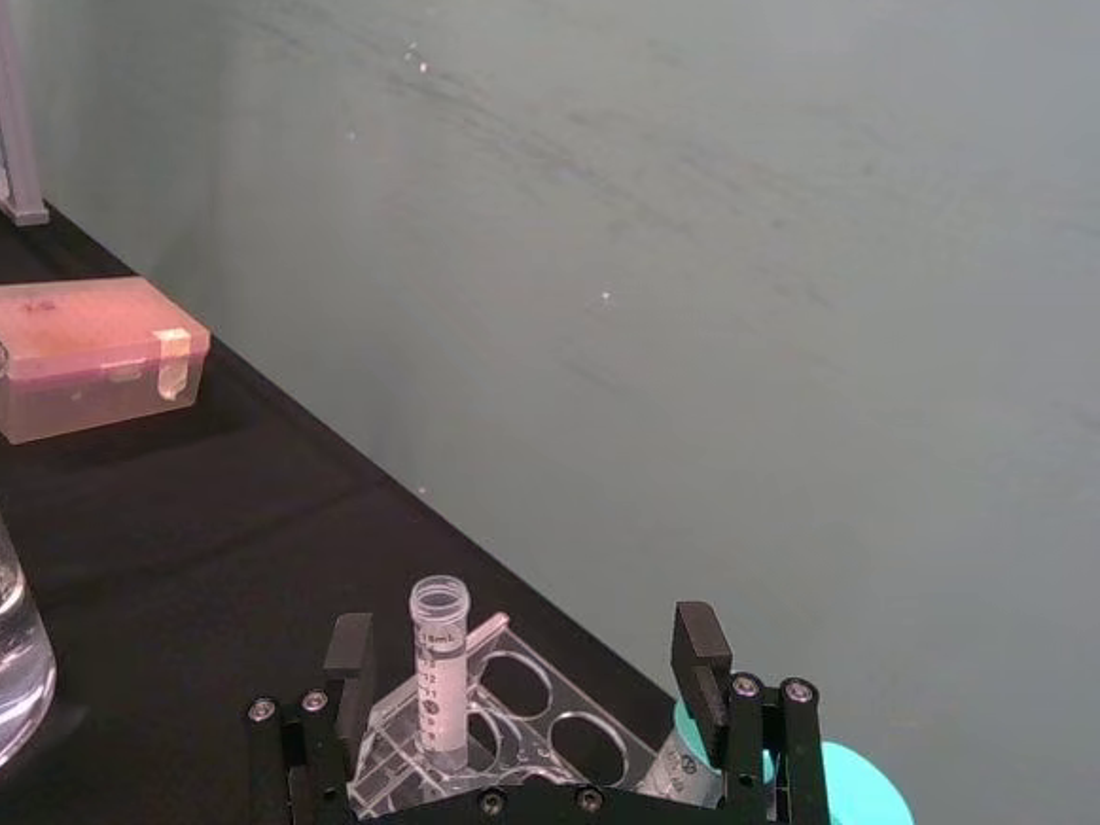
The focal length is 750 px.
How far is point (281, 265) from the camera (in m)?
1.038
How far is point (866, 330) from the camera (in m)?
0.628
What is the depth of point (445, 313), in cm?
89.1
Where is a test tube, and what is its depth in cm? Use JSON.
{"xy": [440, 665], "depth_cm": 23.5}
